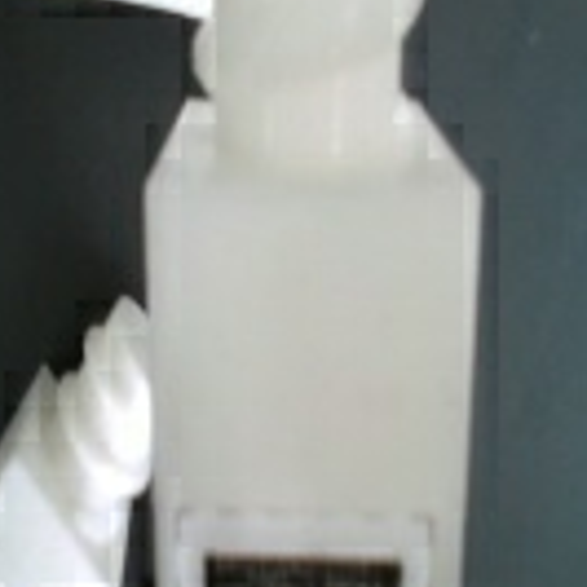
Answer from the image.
**Say the depth of the point at 430,350. Report lengths in cm.**
7.2 cm

**Along the viewing direction, how far away is the point at 540,531, in cm?**
20.2 cm

**Give an estimate of the distance between the point at 540,531 and the point at 355,116. Report lengths in cm.**
15.2 cm

